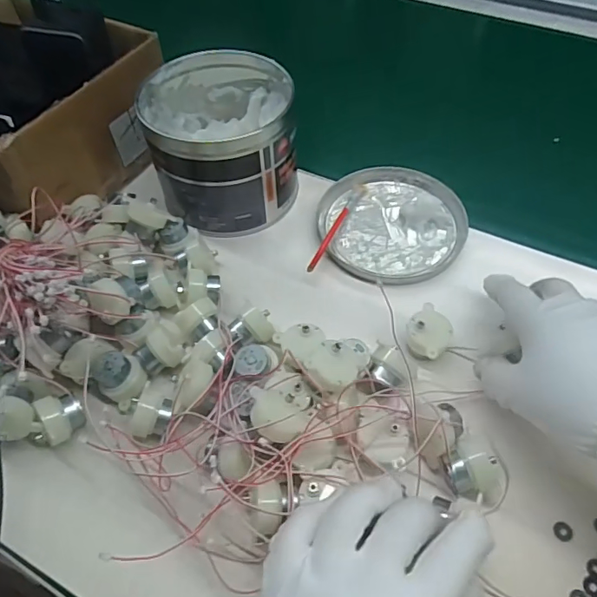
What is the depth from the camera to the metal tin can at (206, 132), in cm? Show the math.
Edges: (215, 49), (215, 236)
Actual span across the view ≈ 16.9 cm
Span in pixels = 236 − 49 = 187 px
Focal length ≈ 480 px
Depth = focal length × actual span ÷ span in pixels = 480 × 16.9 ÷ 187 = 43.4 cm
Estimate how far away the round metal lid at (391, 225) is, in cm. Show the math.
Edges: (316, 225), (468, 225)
Actual span across the view ≈ 13.9 cm
Span in pixels = 468 − 316 = 152 px
Depth = focal length × actual span ÷ span in pixels = 480 × 13.9 ÷ 152 = 43.9 cm
